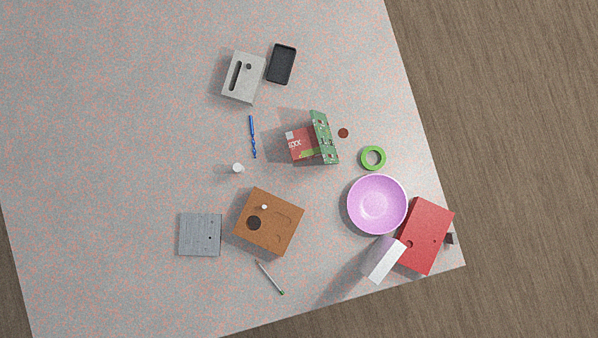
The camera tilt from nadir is 5°.
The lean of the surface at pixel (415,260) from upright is 90°.
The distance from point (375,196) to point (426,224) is 12 centimetres.
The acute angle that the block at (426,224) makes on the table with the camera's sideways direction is 65°.
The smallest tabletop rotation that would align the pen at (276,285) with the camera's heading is 40°.
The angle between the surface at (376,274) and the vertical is 89°.
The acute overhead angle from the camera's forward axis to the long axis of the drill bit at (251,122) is 7°.
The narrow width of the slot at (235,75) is 1 centimetre.
